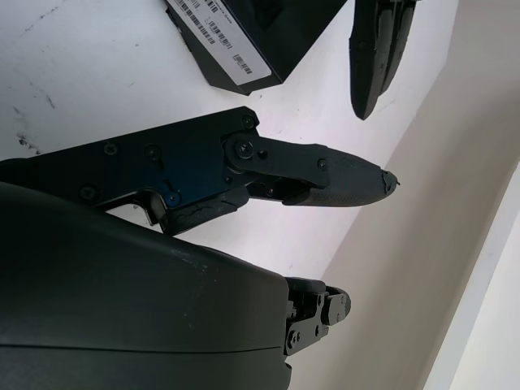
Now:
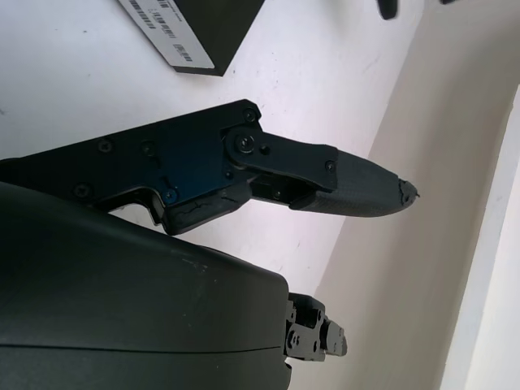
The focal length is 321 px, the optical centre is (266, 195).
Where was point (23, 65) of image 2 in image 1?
[80, 66]
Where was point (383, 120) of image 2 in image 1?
[390, 159]
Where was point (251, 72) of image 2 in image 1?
[276, 98]
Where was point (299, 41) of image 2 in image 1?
[325, 76]
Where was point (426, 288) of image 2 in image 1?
[406, 330]
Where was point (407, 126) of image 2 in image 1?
[413, 168]
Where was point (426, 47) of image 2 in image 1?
[443, 97]
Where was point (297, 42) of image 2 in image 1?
[323, 77]
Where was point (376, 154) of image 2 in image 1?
hidden
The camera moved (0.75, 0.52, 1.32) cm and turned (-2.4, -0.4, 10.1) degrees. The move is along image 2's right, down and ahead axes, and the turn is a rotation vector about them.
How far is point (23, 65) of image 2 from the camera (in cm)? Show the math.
Same point in image 1: (80, 66)
Lens distortion: small
With the camera's turn undone = (80, 66) rotated by (2.4, 0.4, -10.1) degrees = (59, 86)
Shift in x = 59 - 23 = 36 px
Pixels from centre = 59 - 266 = -207 px
Depth = (focal length × move right - pixels from centre × move ahead) / shift = (321 × 0.75 - (-207) × 1.32) / 36 = (240.75 - (-273.24)) / 36 = 513.99 / 36 = 14.3 cm
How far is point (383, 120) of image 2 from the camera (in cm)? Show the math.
Same point in image 1: (390, 159)
Lens distortion: small
With the camera's turn undone = (390, 159) rotated by (2.4, 0.4, -10.1) degrees = (384, 124)
Shift in y = 124 - 120 = 4 px, too small to triangulate
Depth ≈ 75.1 cm
